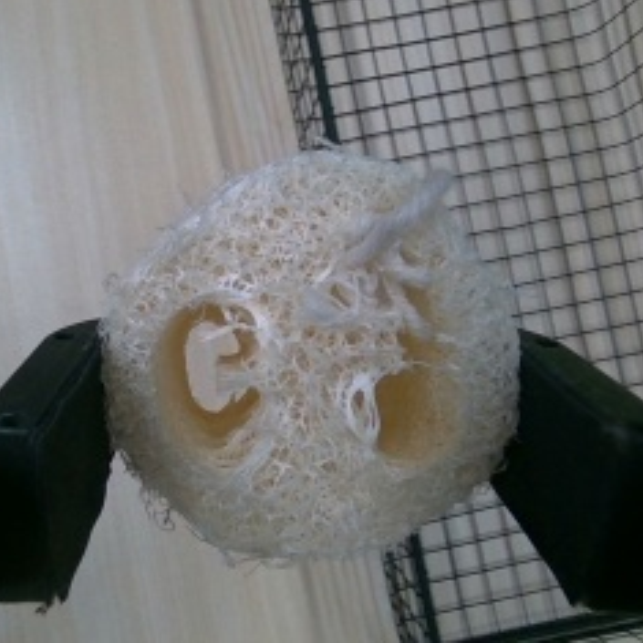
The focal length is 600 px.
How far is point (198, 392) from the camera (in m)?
0.080
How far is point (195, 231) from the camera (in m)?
0.072
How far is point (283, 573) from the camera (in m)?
0.256
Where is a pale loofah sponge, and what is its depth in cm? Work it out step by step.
Position in the image: (307, 329)
Edge pixels: (127, 460), (484, 269)
Apparent size = √((484 - 127)² + (460 - 269)²) = 405 px
Physical size ≈ 5.3 cm
Distance from the camera = focal length × physical size / apparent size = 600 × 5.3 / 405 = 7.9 cm
